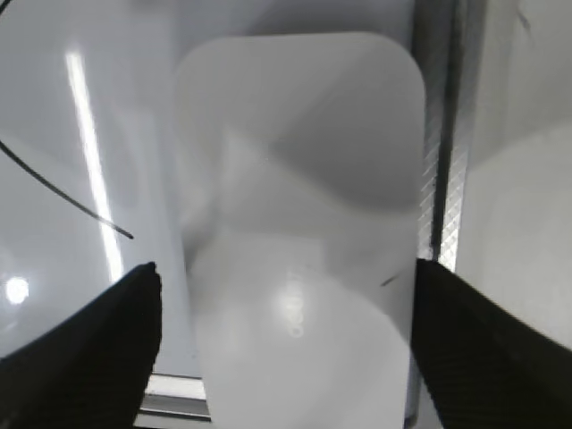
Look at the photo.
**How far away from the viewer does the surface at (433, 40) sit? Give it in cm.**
11.6 cm

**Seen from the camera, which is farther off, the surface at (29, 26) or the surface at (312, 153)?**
the surface at (29, 26)

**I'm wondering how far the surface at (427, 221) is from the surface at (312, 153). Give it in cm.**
5.1 cm

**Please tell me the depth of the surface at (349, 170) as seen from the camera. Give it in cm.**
10.1 cm

